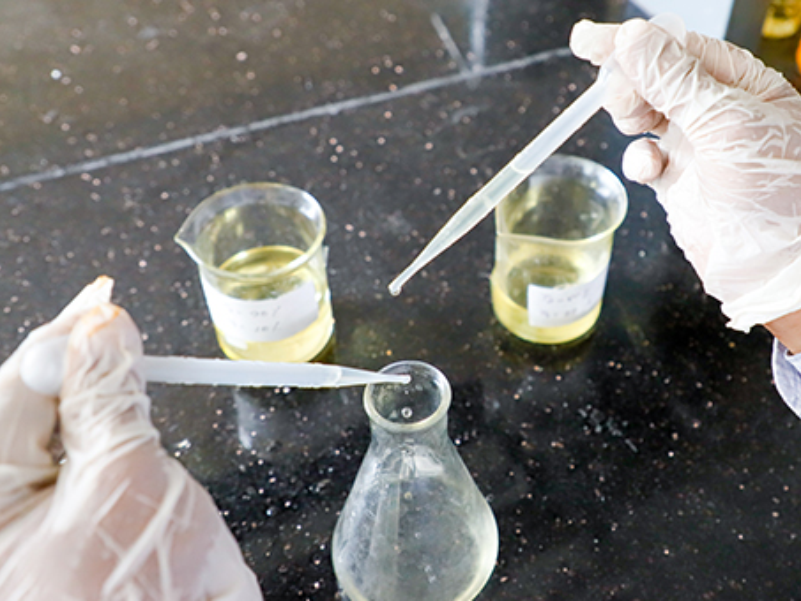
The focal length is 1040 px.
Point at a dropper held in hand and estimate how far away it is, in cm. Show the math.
Location: (524, 161)
Edge pixels: (389, 292), (676, 16)
Size in the image = √((676 − 389)² + (292 − 16)²) = 398 px
True size ≈ 14.2 cm
Depth = focal length × true size / size in the image = 1040 × 14.2 / 398 = 37.1 cm
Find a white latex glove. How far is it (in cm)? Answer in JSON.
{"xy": [729, 168], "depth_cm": 36.6}
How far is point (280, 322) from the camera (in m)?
0.414
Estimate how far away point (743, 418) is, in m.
0.449
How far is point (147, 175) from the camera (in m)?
0.532
